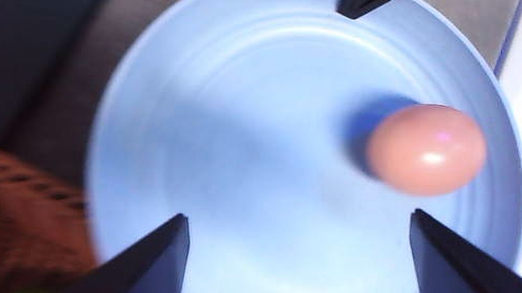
Operator: What's the grasp width for the pinkish-brown egg? Measure in millimetres. No need to be exact.
Robot: 51mm
Operator: Tell me the distance between the blue plate near (240, 108) and the wicker basket near (31, 245). Measure in millimetres. No need to be exact.
Robot: 167mm
Operator: Which is closer to the camera if you compare the wicker basket and the blue plate?
Robot: the blue plate
